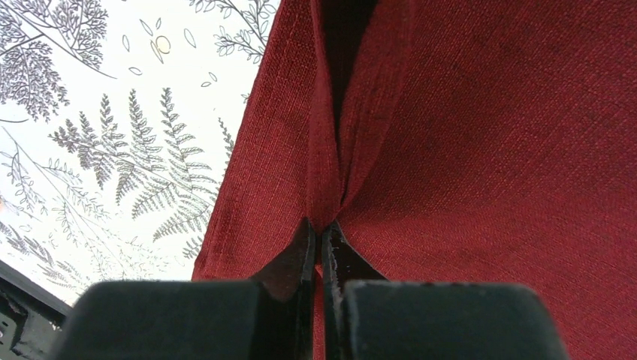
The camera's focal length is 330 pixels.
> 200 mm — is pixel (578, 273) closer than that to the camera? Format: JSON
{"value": true}
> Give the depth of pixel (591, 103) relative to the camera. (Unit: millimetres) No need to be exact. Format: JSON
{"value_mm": 112}
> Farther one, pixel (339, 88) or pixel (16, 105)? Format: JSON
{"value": "pixel (16, 105)"}
